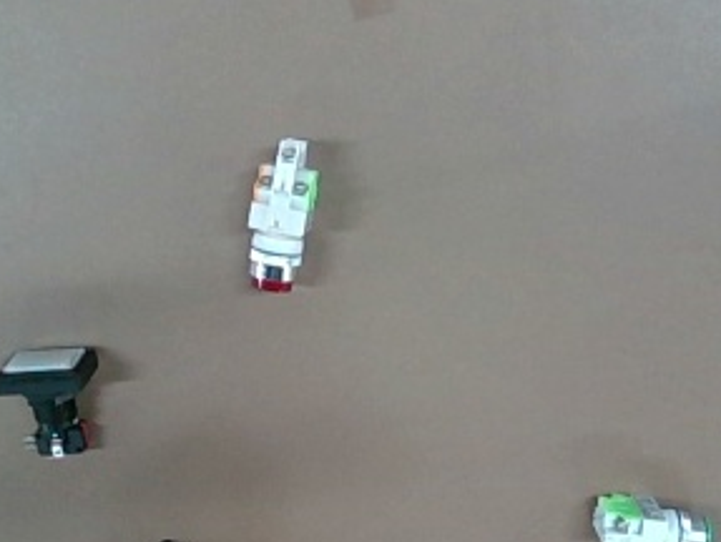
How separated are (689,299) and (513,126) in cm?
14.1

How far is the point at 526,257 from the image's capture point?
0.55 m

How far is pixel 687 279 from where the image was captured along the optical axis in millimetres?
543

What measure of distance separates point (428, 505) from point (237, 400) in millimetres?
129

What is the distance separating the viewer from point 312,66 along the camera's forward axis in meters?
0.54

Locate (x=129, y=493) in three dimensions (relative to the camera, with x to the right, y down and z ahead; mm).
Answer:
(-137, 133, 586)

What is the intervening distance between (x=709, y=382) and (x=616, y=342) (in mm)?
60

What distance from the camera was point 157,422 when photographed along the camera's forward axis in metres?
0.58

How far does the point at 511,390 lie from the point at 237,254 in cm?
17.5

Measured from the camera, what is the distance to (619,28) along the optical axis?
522mm

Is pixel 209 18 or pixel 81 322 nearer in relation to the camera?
pixel 209 18

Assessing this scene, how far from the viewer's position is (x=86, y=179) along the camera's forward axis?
0.56 meters

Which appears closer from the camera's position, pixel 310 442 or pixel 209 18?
pixel 209 18

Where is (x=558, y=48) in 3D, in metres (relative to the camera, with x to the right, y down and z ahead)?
(0.108, -0.121, 0.526)

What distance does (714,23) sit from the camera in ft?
1.70

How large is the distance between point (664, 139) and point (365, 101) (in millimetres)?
166

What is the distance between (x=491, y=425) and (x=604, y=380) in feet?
0.23

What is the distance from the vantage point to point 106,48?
542 millimetres

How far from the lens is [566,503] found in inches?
22.47

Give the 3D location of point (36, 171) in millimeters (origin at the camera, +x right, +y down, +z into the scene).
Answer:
(-181, -55, 556)
